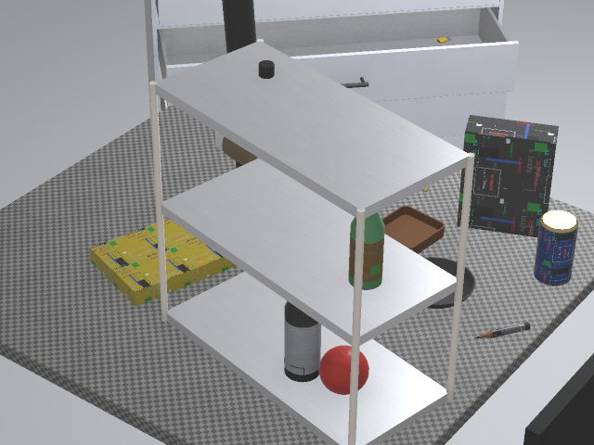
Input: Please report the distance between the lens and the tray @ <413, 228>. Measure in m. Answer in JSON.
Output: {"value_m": 2.77}
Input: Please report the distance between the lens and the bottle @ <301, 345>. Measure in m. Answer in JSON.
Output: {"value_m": 2.34}
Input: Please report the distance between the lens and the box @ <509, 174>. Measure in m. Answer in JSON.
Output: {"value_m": 2.69}
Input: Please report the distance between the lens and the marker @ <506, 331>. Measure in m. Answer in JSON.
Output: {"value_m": 2.51}
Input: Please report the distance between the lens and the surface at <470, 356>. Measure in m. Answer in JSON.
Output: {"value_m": 2.47}
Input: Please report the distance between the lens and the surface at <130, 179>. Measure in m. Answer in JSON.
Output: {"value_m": 2.91}
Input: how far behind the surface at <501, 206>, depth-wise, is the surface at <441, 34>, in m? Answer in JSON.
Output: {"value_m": 1.09}
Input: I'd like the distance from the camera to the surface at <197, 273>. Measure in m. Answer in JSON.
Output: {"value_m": 2.62}
